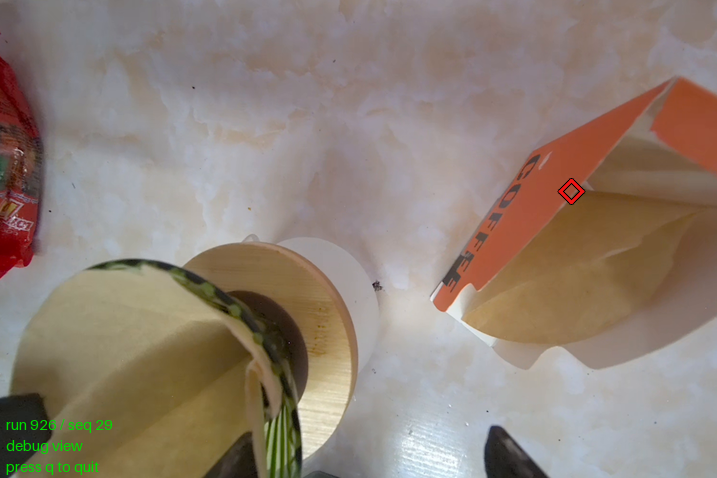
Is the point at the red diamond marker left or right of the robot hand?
right
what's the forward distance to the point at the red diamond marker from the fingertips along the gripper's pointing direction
about 4.2 centimeters
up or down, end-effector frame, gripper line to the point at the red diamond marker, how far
6.0 centimeters up
